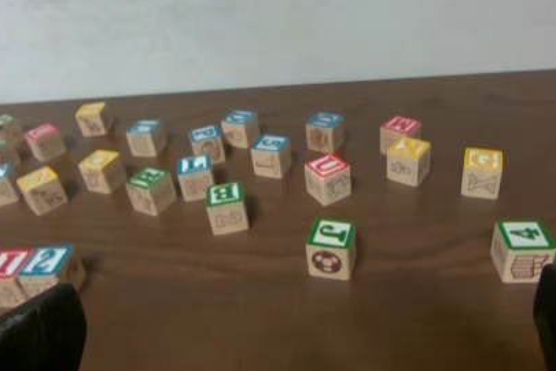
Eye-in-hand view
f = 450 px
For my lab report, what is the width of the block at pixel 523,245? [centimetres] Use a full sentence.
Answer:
A gripper closing on the block at pixel 523,245 needs an opening of about 4.1 centimetres.
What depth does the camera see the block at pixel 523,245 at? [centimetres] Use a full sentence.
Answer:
The distance from the camera to the block at pixel 523,245 is 28.8 centimetres.
